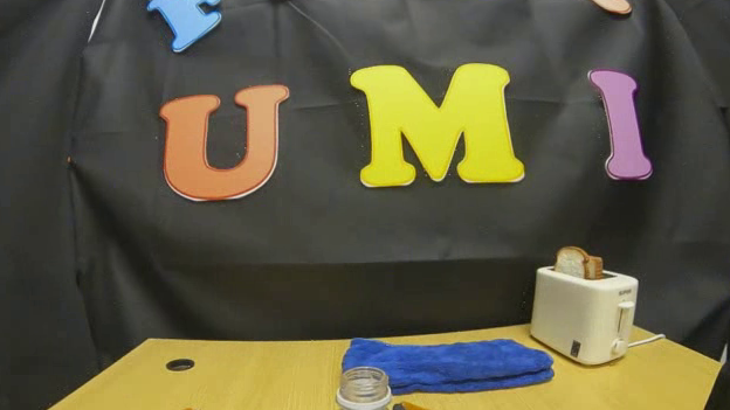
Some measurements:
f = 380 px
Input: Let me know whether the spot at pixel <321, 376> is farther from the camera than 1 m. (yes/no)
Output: No.
